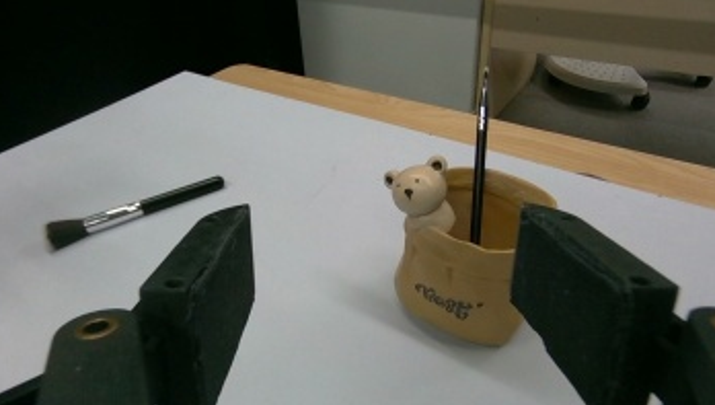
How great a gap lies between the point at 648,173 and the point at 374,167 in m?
0.25

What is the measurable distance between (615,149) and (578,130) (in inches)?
51.37

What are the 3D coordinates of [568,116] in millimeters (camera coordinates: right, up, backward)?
(793, 325, -1699)

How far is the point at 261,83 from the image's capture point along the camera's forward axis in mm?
643

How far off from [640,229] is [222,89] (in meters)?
0.49

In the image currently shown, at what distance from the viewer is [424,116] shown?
527mm

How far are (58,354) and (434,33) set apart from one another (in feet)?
5.21

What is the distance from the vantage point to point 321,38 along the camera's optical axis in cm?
176.0

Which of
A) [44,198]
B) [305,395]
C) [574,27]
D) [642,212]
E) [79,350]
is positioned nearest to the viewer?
[79,350]

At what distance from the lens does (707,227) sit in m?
0.32

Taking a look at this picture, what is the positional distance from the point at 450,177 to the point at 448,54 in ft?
4.50

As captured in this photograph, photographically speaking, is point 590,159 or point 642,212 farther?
point 590,159

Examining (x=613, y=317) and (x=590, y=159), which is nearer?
(x=613, y=317)

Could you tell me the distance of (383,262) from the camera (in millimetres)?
315

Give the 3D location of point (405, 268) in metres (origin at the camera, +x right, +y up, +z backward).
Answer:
(0.028, -0.038, -0.257)

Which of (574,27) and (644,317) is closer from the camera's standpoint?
(644,317)

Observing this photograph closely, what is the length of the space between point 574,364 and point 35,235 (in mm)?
422

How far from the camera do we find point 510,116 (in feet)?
5.71

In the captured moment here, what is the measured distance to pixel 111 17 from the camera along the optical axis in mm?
1125

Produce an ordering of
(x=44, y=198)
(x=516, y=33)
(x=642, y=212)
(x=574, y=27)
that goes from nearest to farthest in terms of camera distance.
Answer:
(x=642, y=212), (x=44, y=198), (x=574, y=27), (x=516, y=33)

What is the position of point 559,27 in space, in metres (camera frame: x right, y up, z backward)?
(0.588, 0.508, -1.311)

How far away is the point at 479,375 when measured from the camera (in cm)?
24.1

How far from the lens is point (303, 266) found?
1.043 feet
